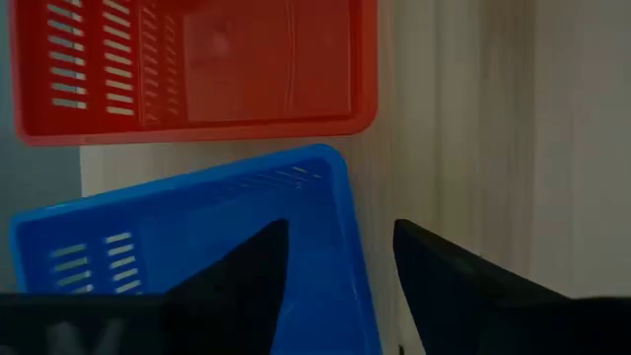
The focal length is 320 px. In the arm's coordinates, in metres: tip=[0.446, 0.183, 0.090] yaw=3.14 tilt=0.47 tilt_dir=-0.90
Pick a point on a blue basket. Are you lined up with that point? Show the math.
Blue basket: at (198, 237)
Where the gripper would land: (378, 214)
Offset right in the image ≈ -0.108 m
Offset up in the image ≈ -0.015 m
Image right, in the arm's axes = (cos(yaw), sin(yaw)) = (cos(3.14), sin(3.14)) = (-1.000, 0.002)
Image up, in the arm's axes = (-sin(yaw), cos(yaw)) = (-0.002, -1.000)
Move = offset right × image right + offset up × image up = -0.108 × (-1.000, 0.002) + (-0.015) × (-0.002, -1.000) = (0.108, 0.015) m
Target = tip + move = (0.446, 0.183) + (0.108, 0.015) = (0.554, 0.198) m
Length of the move = √(0.108² + 0.015²) = 0.109 m
Lined up (within 0.02 m)? 0.109 ≥ 0.02, so no
